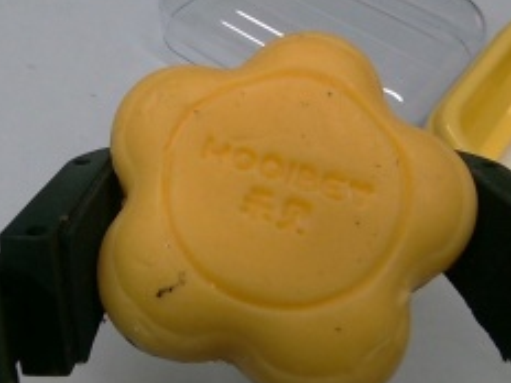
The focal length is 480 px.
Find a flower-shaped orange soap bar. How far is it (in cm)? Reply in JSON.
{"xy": [298, 214], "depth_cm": 6.4}
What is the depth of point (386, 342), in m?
0.060
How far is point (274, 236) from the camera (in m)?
0.064
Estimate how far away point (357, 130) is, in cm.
6.5
